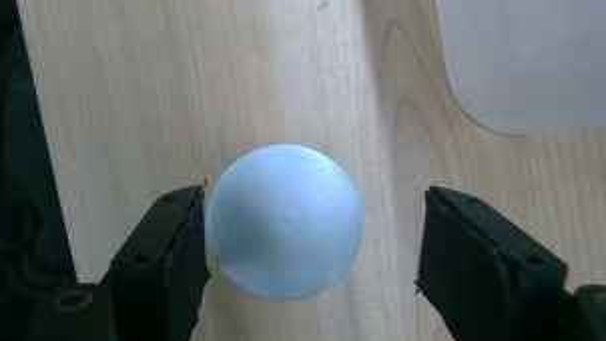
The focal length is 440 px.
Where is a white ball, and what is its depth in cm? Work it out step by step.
Position in the image: (283, 213)
Endpoints: (284, 145), (284, 297)
Size in pixels = 297 - 145 = 152 px
Physical size ≈ 3.9 cm
Distance = focal length * physical size / size in pixels = 440 * 3.9 / 152 = 11.3 cm
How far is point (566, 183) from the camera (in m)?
0.168
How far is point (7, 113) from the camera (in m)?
0.230
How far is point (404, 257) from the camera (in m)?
0.167
